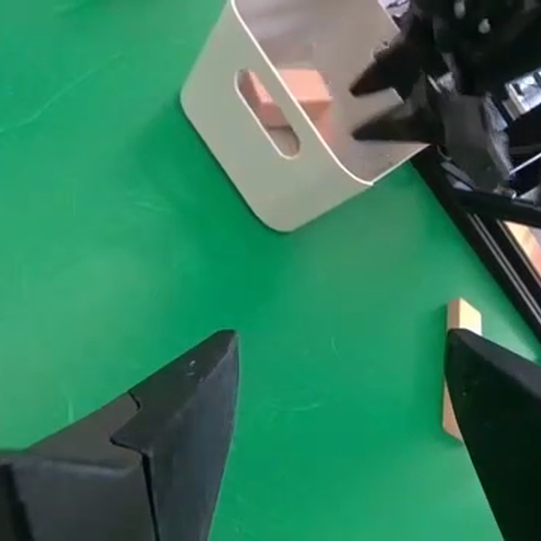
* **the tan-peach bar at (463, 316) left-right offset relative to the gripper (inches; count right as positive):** +5.2
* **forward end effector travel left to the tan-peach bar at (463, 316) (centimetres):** 28.8
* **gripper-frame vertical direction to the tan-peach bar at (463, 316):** down
